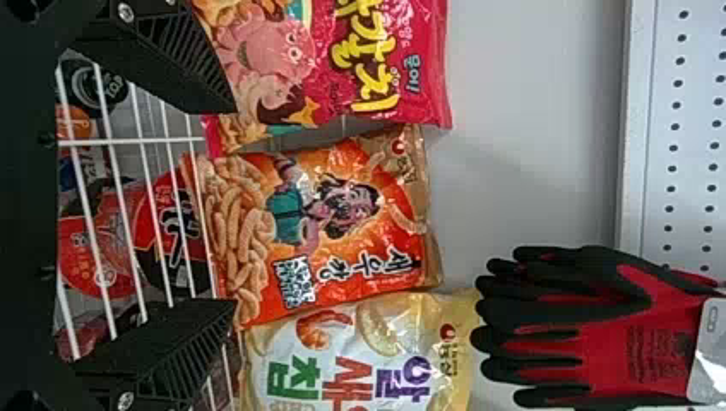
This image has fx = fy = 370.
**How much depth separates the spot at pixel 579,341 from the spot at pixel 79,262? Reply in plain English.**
by 12.4 cm

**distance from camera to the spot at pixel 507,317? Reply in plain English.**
Somewhere near 26.9 cm.

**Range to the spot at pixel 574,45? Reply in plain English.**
It's roughly 31.9 cm from the lens.

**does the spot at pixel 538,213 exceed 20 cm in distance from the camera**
Yes

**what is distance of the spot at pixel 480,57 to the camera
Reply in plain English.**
The depth is 34.2 cm.

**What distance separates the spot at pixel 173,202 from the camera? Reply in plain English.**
Maybe 36.9 cm.

